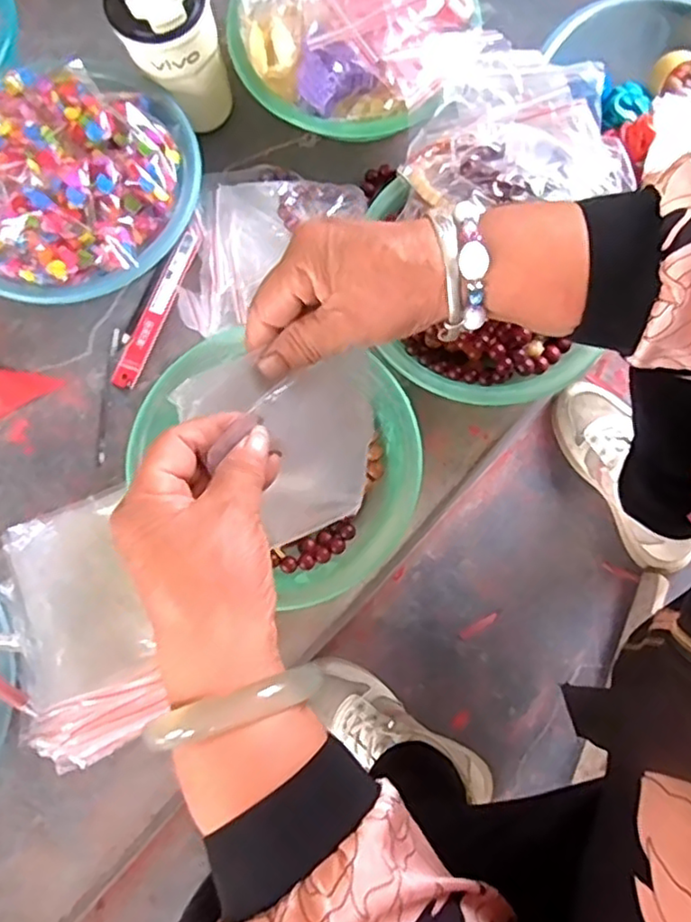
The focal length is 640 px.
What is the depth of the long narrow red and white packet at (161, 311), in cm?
62.4
